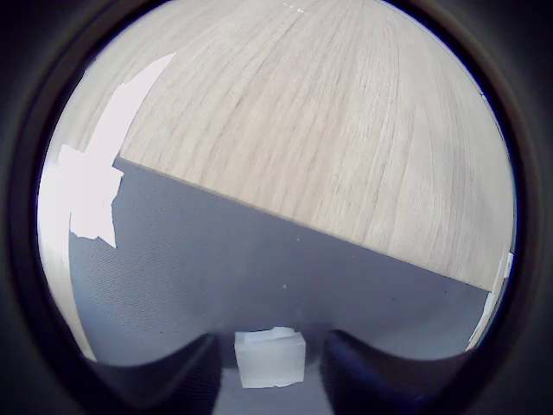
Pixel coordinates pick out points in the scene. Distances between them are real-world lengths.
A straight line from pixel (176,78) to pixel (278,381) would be 12.9 cm long.
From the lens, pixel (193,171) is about 7.7 cm away.
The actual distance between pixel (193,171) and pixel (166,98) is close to 3.6 cm.
